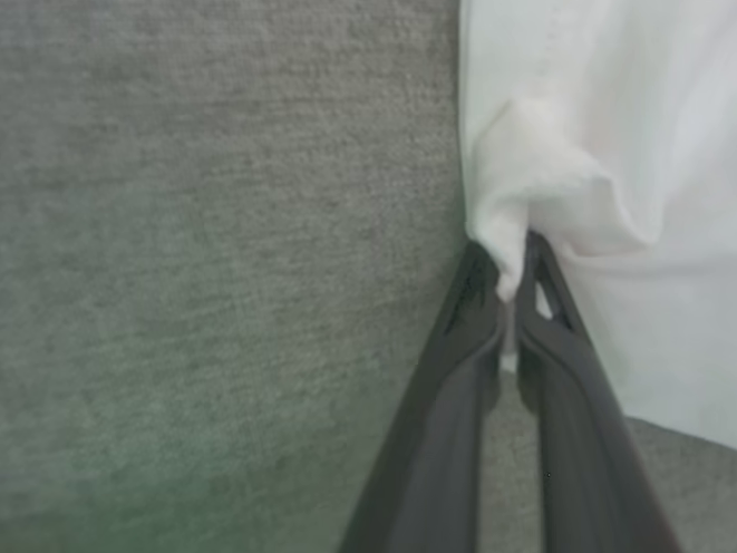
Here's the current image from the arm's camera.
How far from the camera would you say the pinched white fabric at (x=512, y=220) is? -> Roughly 84 millimeters.
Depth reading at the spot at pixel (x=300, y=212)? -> It's about 85 millimeters away.
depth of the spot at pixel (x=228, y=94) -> About 79 millimeters.
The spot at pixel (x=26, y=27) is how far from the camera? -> Approximately 75 millimeters.
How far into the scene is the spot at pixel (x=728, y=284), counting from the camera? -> The camera is 95 millimeters from the spot at pixel (x=728, y=284).
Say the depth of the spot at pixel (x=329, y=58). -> The spot at pixel (x=329, y=58) sits about 79 millimeters away.
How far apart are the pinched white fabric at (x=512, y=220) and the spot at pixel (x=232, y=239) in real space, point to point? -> Straight line: 42 millimeters.
